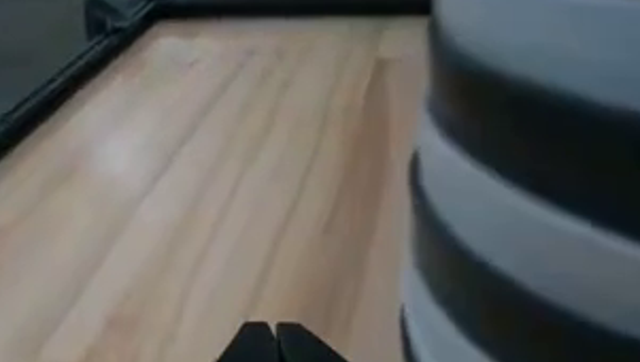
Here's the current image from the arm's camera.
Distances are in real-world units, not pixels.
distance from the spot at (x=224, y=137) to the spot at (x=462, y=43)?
0.365m.
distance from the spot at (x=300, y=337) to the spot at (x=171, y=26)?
0.708m.
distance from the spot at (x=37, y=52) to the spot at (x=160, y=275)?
3.629m.
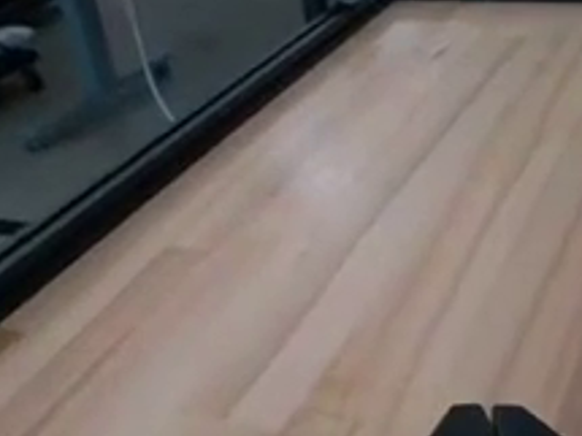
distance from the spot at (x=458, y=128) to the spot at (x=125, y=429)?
0.282m.
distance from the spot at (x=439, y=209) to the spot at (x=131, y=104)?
3.068m.
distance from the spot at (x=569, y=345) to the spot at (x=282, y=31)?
3.672m.
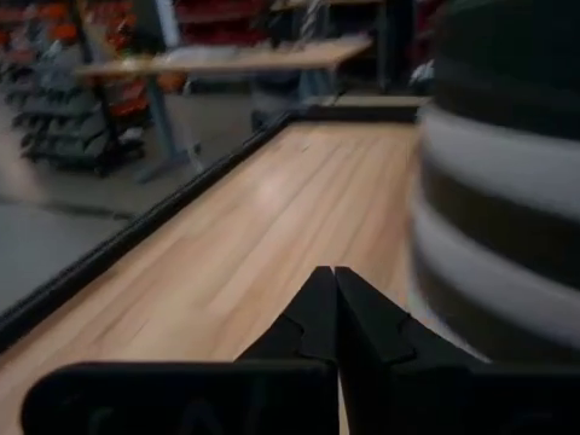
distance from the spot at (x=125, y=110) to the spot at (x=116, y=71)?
1.063m.
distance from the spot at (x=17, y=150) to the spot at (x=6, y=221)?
1.783m.
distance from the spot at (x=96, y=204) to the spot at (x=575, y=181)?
3.092m.
